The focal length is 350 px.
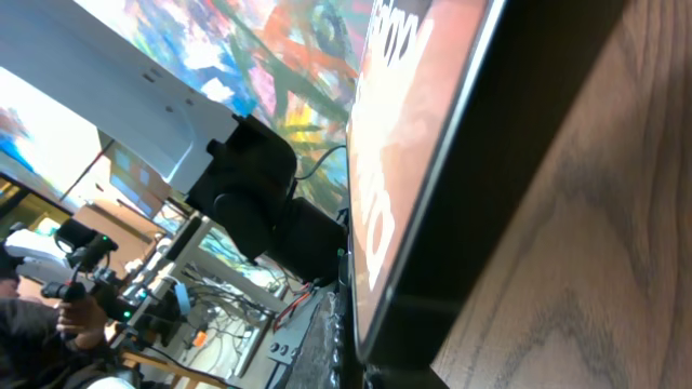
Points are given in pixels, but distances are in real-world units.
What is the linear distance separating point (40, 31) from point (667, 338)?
1.178 ft

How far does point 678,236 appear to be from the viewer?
155 millimetres

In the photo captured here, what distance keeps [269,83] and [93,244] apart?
668 mm

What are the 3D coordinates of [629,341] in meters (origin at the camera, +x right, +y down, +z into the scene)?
(0.120, 0.062, 0.145)

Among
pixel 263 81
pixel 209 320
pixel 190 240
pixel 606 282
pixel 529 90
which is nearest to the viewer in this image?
pixel 529 90

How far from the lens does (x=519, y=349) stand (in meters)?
0.18

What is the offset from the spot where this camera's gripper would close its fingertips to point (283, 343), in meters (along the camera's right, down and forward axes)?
(-0.051, 0.095, 0.207)

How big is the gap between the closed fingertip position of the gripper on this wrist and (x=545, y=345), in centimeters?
13.0

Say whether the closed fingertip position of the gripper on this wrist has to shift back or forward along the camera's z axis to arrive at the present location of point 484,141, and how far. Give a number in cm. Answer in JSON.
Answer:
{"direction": "back", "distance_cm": 6.1}

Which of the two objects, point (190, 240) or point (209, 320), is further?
point (209, 320)

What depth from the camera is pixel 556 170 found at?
0.23 m

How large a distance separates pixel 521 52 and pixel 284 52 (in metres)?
1.01

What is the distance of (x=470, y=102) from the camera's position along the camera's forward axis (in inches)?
1.28

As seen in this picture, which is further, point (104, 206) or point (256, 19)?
point (104, 206)

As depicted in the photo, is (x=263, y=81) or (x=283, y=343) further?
(x=263, y=81)

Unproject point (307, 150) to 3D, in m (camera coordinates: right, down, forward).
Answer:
(-0.128, -0.153, 1.279)

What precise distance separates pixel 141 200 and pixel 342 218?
2218 mm

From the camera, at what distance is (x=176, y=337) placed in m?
3.57

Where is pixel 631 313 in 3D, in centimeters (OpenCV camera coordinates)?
(12.5, 5.2, 15.0)

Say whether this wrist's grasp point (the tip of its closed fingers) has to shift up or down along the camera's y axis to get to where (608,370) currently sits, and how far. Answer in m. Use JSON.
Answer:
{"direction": "down", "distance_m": 0.039}

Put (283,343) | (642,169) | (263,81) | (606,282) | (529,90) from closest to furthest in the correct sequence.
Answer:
(529,90)
(606,282)
(642,169)
(283,343)
(263,81)

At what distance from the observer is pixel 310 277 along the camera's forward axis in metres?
0.31

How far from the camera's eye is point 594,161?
213 mm

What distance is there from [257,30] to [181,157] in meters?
0.82

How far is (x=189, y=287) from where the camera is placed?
1.23m

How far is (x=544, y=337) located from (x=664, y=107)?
0.15m

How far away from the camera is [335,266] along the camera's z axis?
31.2cm
